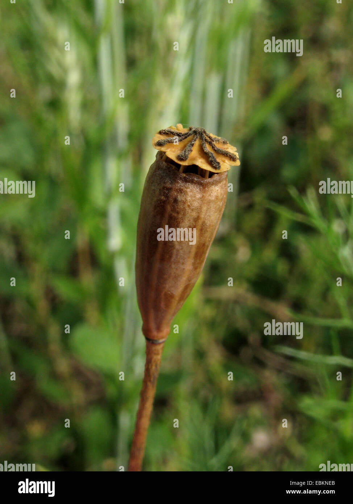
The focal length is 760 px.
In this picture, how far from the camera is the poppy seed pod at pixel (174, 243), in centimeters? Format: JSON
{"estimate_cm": 7.6}
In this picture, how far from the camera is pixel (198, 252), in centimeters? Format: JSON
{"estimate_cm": 7.8}
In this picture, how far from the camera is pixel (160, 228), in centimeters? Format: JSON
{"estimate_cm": 7.6}
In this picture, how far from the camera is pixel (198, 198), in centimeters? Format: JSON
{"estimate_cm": 7.4}
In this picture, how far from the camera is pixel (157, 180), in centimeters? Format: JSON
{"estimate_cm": 7.4}
